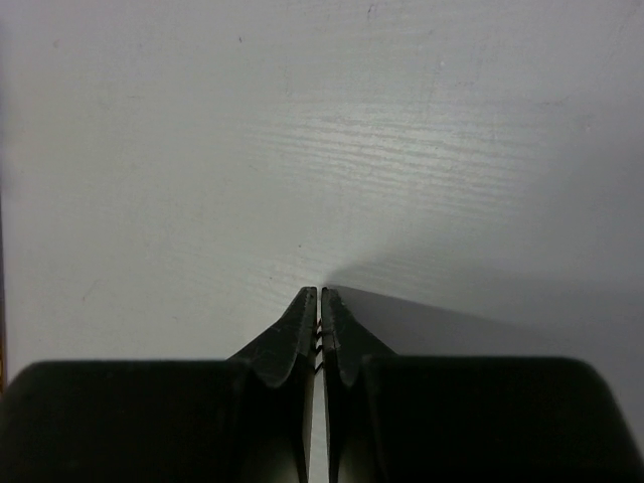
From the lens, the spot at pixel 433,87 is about 0.13 m away.
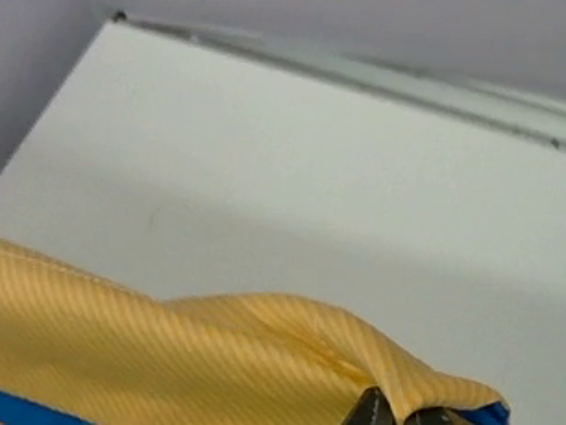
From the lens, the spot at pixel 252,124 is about 0.70 m away.
